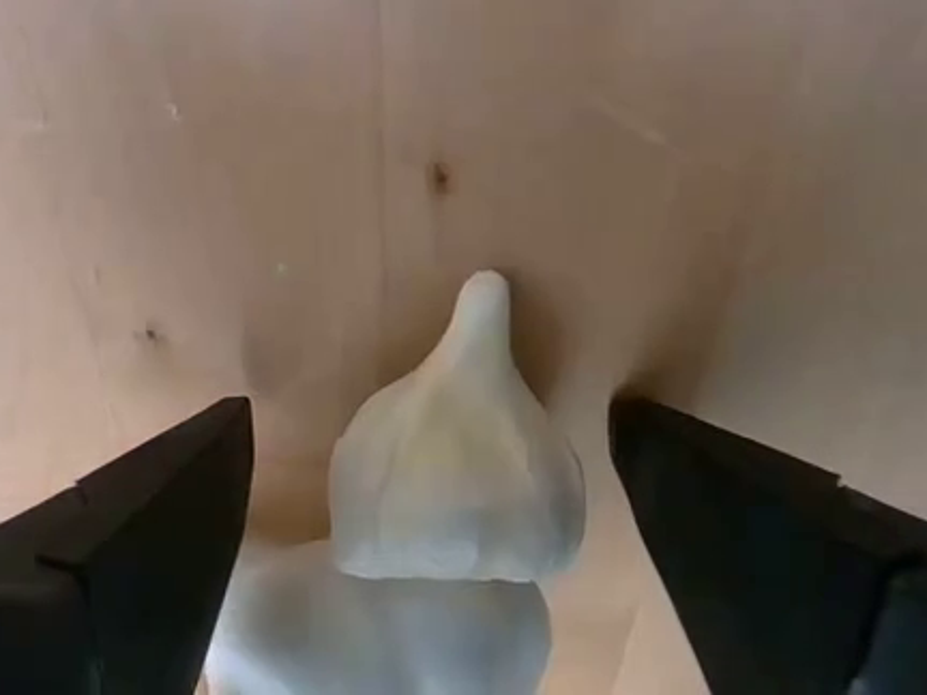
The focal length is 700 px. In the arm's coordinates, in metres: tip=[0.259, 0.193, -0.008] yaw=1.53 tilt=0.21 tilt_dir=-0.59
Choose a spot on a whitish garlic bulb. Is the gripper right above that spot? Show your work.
Whitish garlic bulb: pixel (458, 475)
Going straight down, the gripper lands at: (447, 436)
Gap right in the picture ≈ 0.002 m
Gap up in the picture ≈ 0.011 m (measured in the arm's xy plane; from this camera angle, the point appears below the landing spot)
Picture right, in the arm's axes = (cos(yaw), sin(yaw)) = (cos(1.53), sin(1.53)) = (0.041, 0.999)
Picture up, in the arm's axes = (-sin(yaw), cos(yaw)) = (-0.999, 0.041)
Move = gap right * picture right + gap up * picture up = 0.002 * (0.041, 0.999) + 0.011 * (-0.999, 0.041) = (-0.011, 0.002) m
New position = tip + move = (0.259, 0.193) + (-0.011, 0.002) = (0.248, 0.195) m
Length of the move = sqrt((-0.011)^2 + 0.002^2) = 0.011 m
Lined up (within 0.02 m)? 0.011 < 0.02, so yes
